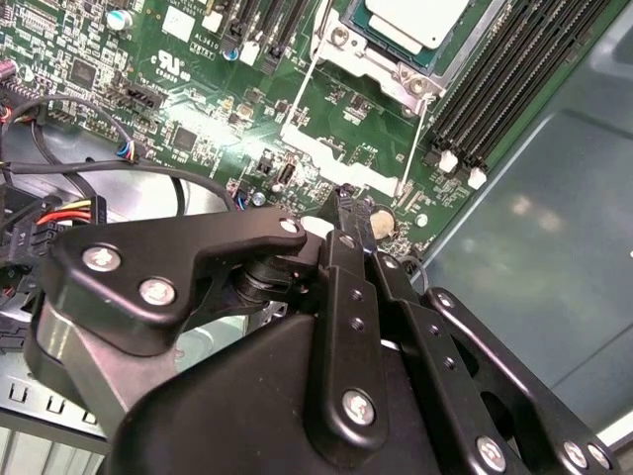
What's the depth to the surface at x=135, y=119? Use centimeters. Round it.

About 21cm

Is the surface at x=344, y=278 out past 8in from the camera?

No

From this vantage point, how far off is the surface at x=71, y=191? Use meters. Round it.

About 0.25m

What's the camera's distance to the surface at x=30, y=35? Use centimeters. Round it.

About 19cm

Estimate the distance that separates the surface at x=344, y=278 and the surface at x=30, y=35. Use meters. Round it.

About 0.20m

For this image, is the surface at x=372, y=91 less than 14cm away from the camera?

No

